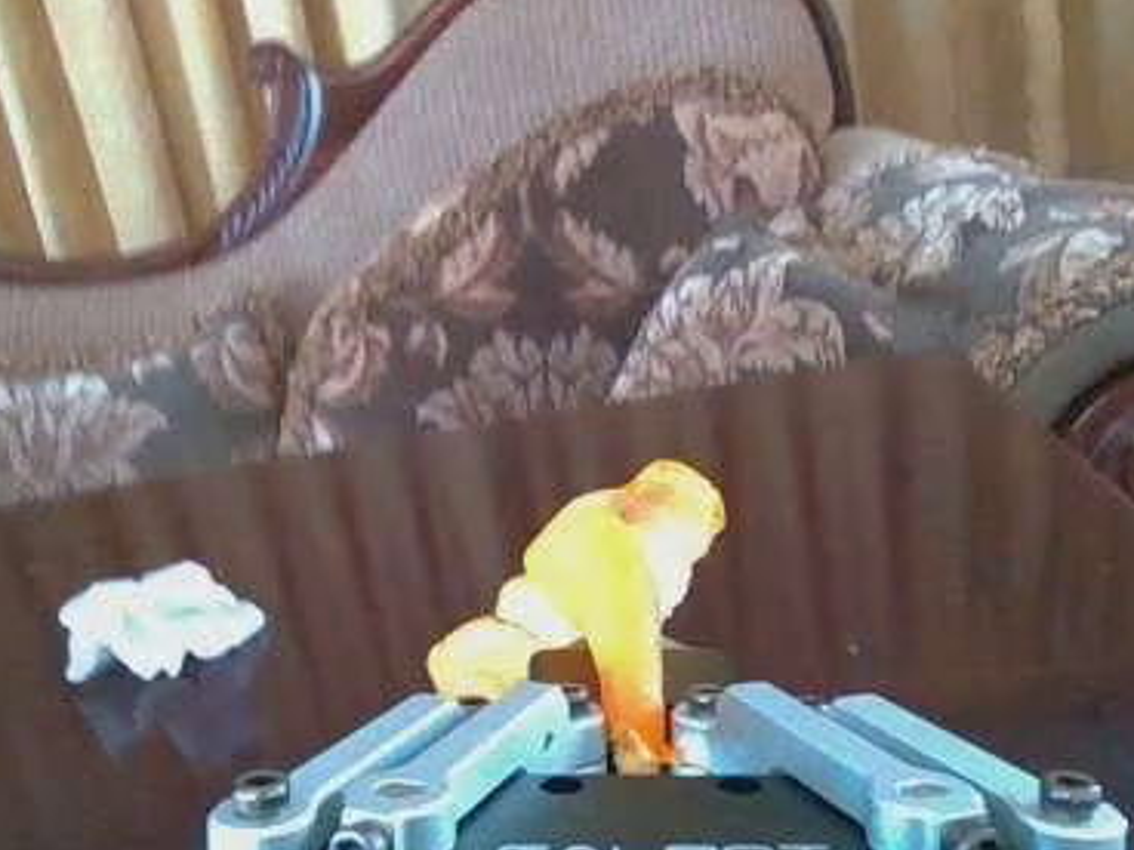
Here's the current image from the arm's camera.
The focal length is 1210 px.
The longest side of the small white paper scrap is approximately 0.068 metres.
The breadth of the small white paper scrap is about 0.039 metres.
